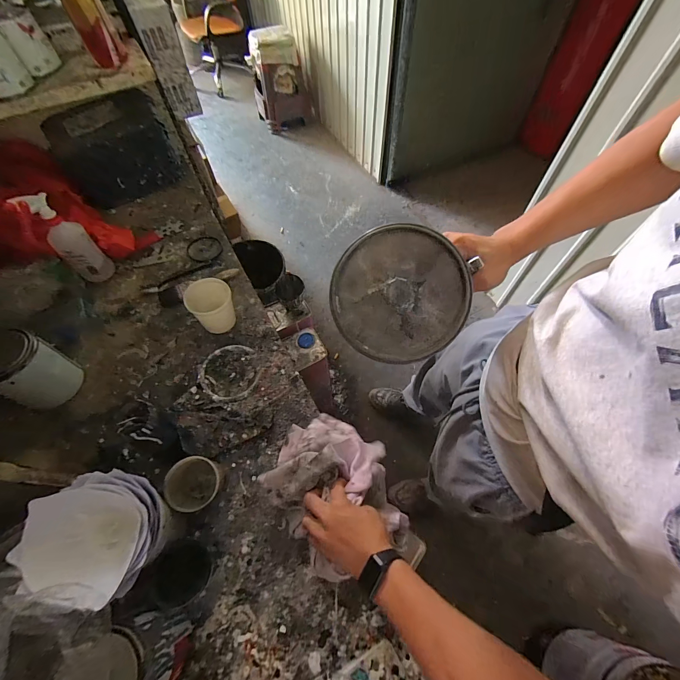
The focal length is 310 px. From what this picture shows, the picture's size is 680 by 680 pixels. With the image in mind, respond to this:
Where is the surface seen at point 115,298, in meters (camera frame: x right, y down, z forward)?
(-0.529, -0.098, 0.737)

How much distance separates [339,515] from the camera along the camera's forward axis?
42.2cm

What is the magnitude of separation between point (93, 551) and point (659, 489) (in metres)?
0.573

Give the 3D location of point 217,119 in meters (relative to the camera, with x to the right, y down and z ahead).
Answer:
(-0.890, -1.600, 2.267)

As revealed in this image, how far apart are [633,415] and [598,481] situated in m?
0.058

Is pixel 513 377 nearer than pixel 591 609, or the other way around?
pixel 513 377

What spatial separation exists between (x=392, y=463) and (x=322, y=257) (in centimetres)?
101.8

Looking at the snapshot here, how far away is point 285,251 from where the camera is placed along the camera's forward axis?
1.758 metres

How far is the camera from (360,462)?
1.652 feet

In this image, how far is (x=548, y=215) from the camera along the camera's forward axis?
0.366 m

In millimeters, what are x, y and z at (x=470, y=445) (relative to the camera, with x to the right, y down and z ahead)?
(219, 178, 524)

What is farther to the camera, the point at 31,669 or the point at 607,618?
the point at 607,618

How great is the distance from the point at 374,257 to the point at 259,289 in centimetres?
127.4

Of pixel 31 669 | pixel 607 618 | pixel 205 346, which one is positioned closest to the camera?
pixel 31 669

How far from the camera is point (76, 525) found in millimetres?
396

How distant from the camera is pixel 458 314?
0.217 m

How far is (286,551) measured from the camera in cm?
49.8

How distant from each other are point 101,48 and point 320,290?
1072mm

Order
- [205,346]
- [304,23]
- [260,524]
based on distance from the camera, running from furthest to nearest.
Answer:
[304,23] > [205,346] > [260,524]

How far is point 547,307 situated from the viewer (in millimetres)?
356

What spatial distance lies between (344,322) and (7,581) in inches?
20.44

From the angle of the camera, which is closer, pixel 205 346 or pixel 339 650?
pixel 339 650

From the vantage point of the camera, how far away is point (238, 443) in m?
0.574
